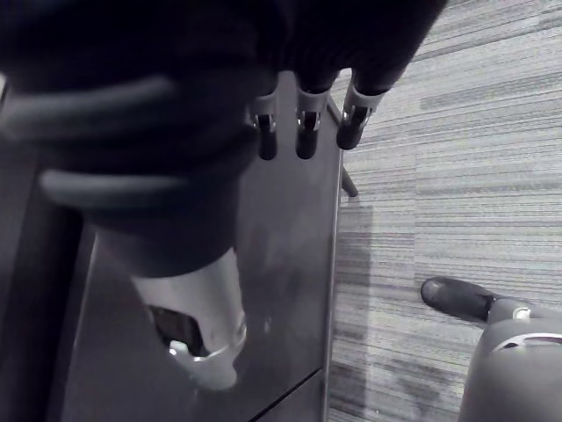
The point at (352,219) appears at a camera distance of 64 centimetres.
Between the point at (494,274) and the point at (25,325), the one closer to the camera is the point at (25,325).
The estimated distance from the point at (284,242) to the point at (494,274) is 46 centimetres.
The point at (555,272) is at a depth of 45 centimetres.
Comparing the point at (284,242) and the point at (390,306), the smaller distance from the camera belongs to the point at (284,242).
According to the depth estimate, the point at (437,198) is 55 centimetres from the camera.
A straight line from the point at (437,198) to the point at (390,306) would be 25 centimetres long.
